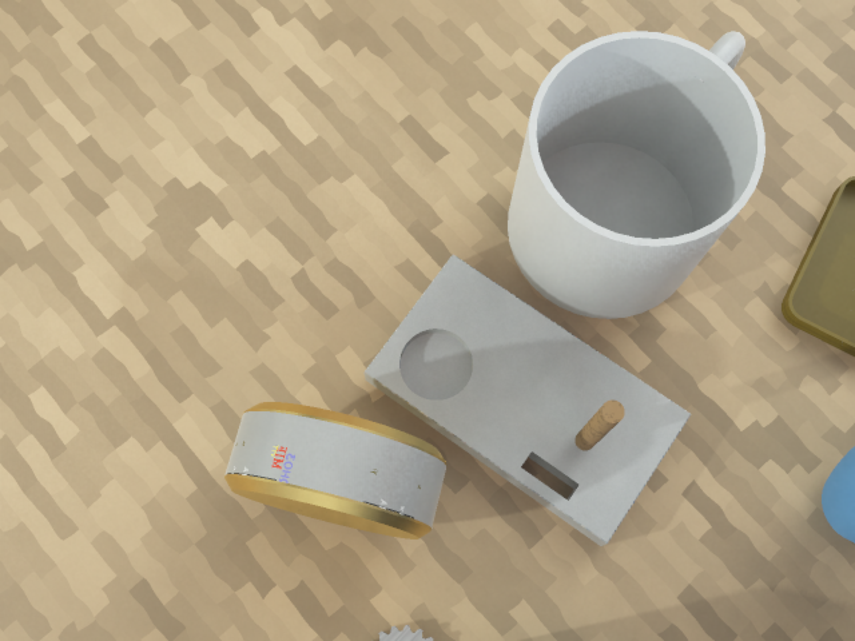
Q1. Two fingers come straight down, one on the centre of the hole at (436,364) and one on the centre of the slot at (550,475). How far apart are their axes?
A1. 6.9 cm

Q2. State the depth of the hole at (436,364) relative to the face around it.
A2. 0.7 cm

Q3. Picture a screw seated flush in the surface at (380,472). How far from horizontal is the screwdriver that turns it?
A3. 62°

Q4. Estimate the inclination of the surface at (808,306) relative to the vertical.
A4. 90°

